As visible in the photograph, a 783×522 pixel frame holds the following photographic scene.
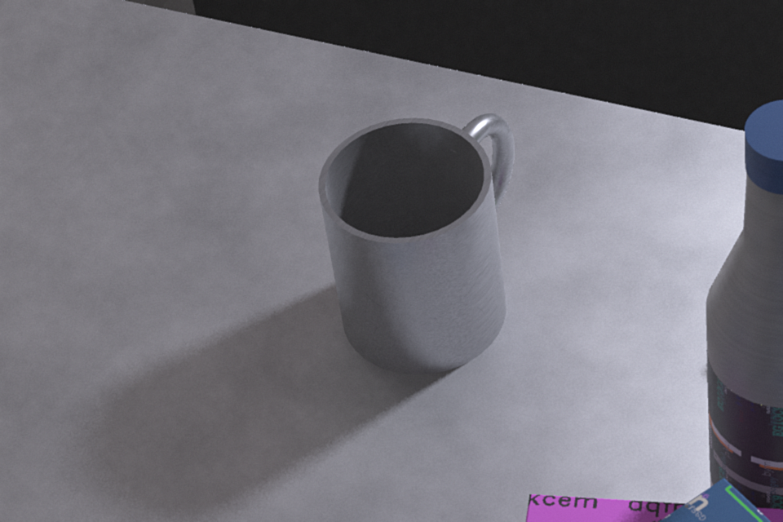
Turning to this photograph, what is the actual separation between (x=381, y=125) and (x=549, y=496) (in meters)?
0.20

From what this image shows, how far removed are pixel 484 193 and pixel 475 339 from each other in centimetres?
7.7

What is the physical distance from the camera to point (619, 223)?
1.19 metres

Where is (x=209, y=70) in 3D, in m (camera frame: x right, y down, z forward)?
(-0.091, -0.095, 1.292)

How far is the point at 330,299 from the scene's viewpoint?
1180mm

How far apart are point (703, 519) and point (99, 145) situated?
0.48 meters

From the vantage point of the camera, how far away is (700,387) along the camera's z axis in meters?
1.12

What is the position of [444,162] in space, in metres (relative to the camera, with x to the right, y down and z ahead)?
(0.023, -0.043, 1.143)

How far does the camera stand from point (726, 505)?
884mm

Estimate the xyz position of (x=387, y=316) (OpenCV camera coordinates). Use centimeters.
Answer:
(-0.2, 2.4, 112.0)

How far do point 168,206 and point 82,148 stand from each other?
63 mm

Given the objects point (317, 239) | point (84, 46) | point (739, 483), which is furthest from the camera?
point (84, 46)

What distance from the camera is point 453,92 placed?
126.3cm

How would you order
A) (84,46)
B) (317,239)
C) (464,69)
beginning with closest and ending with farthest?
(317,239), (84,46), (464,69)

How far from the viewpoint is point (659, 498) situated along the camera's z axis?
1.08 m

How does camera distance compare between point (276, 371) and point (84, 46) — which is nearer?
point (276, 371)

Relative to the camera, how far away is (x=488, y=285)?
112.8cm

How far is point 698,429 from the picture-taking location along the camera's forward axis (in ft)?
3.63

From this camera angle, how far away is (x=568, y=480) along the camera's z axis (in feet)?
3.60

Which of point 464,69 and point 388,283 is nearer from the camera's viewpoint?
point 388,283

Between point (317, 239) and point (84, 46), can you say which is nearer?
point (317, 239)

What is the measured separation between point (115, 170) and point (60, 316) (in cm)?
9.4

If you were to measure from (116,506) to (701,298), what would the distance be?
275mm
